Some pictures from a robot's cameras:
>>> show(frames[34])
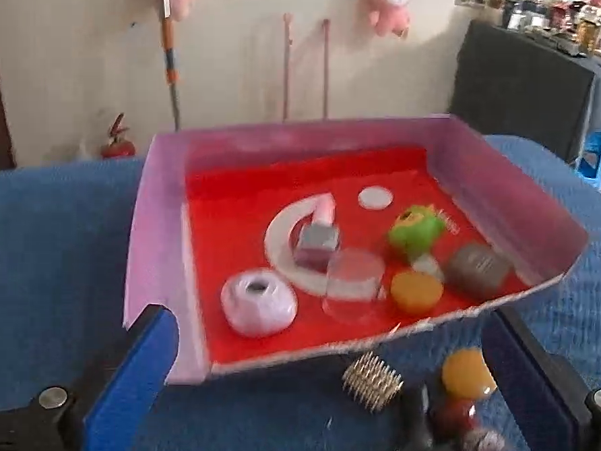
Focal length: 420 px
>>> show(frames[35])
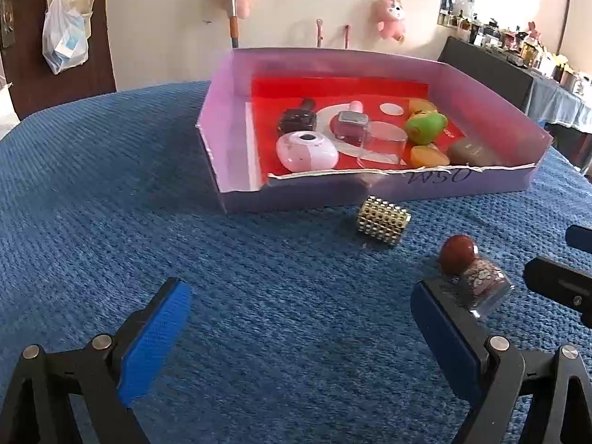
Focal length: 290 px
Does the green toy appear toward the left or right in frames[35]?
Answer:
Right.
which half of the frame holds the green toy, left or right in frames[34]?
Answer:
Right.
